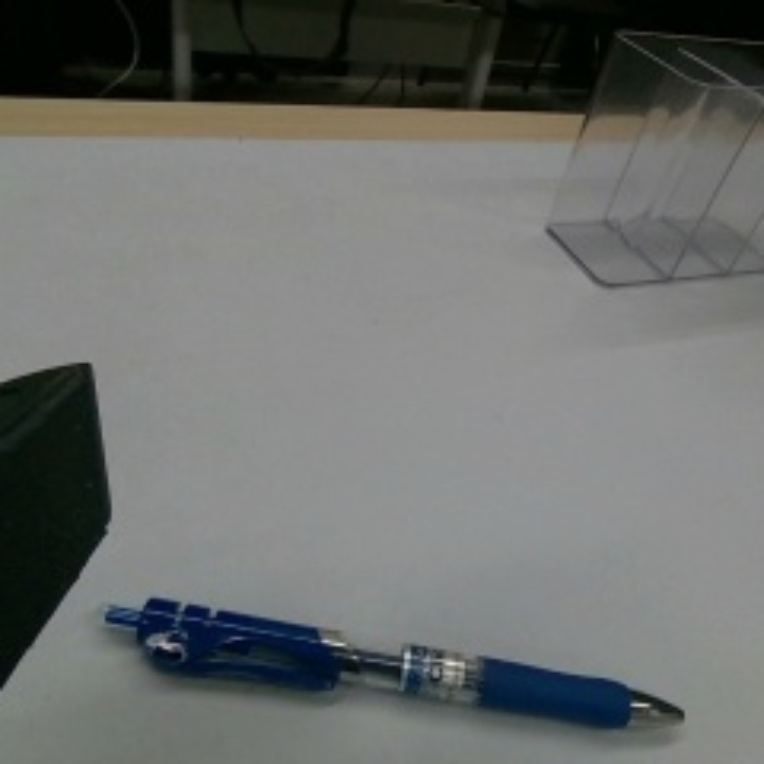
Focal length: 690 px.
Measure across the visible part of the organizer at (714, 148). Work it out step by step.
True size ≈ 12.5 cm
Opposite edges: (670, 277), (757, 41)
Apparent size = √((757 − 670)² + (277 − 41)²) = 252 px
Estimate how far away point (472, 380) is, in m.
0.27
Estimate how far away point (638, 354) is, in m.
0.31
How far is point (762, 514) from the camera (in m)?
0.25
